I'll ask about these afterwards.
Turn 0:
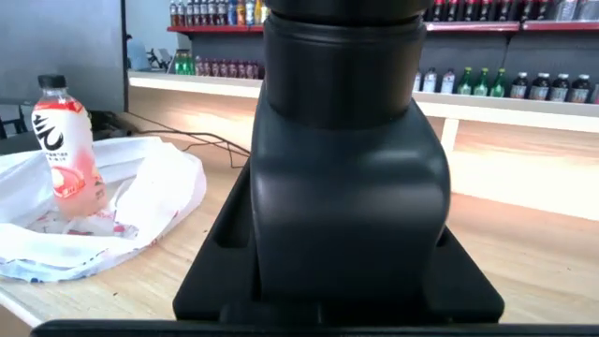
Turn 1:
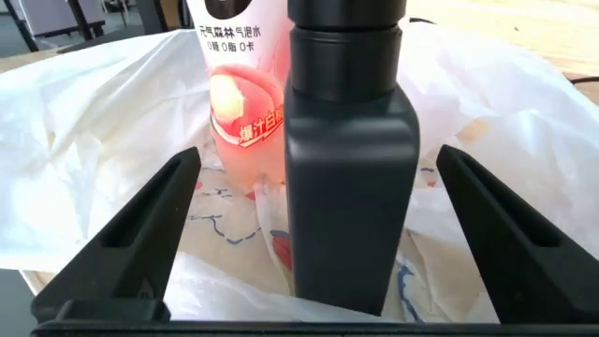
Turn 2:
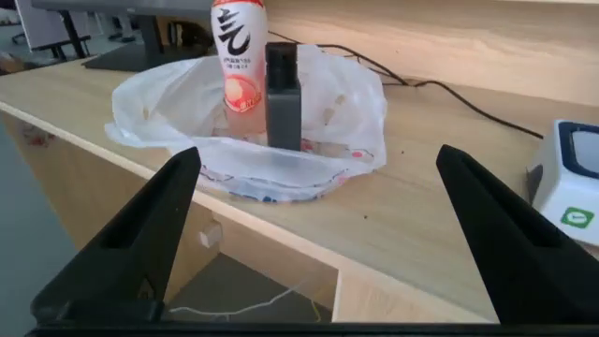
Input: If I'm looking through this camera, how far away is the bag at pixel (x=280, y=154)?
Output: 0.31 m.
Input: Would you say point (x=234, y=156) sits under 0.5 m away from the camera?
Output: Yep.
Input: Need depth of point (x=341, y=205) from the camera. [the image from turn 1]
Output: 0.09 m.
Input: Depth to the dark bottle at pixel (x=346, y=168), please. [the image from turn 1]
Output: 0.08 m.
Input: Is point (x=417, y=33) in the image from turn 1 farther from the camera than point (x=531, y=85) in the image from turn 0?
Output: Nope.
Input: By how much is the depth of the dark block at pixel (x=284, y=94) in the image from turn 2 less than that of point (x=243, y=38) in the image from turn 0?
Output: 1.90 m.
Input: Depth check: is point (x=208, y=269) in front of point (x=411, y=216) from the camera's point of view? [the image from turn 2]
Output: Nope.
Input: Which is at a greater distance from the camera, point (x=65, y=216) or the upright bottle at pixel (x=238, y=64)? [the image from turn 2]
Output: Point (x=65, y=216).
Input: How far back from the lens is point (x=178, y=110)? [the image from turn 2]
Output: 0.40 m.
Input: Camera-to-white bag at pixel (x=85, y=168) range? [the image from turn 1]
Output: 0.18 m.
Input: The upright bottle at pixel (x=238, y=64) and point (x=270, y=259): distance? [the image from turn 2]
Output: 0.86 m.
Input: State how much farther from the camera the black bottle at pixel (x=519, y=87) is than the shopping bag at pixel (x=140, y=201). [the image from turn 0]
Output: 1.15 m.
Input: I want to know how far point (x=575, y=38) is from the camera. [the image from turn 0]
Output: 1.49 m.
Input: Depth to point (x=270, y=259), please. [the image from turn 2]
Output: 1.10 m.
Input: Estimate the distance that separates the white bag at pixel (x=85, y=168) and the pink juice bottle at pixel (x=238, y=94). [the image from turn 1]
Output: 0.10 m.
